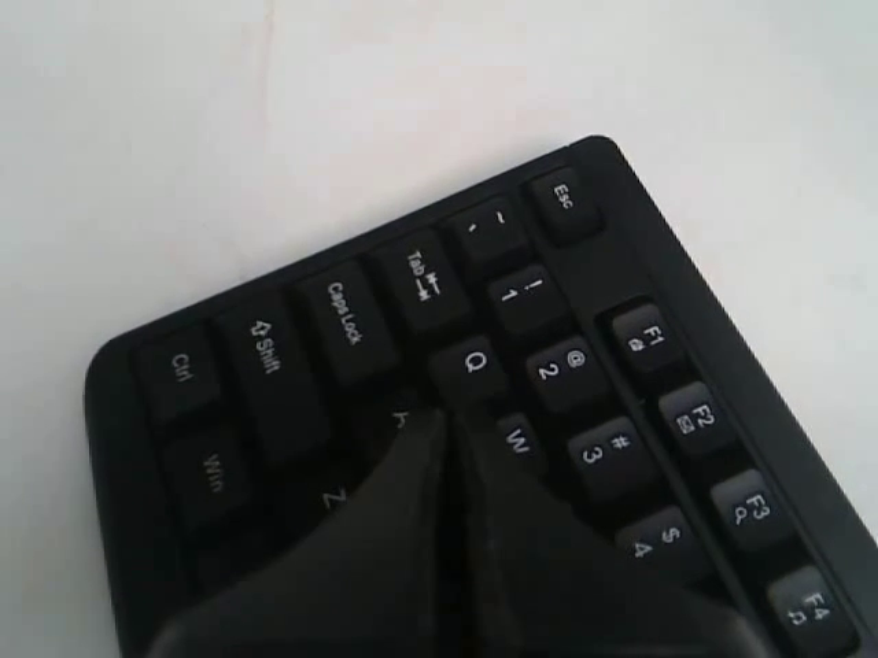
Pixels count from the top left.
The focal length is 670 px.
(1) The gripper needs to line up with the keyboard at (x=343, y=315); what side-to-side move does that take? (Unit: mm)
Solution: Just about 22 millimetres to the left.
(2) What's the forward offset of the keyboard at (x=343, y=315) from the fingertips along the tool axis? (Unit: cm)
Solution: 4.1 centimetres.
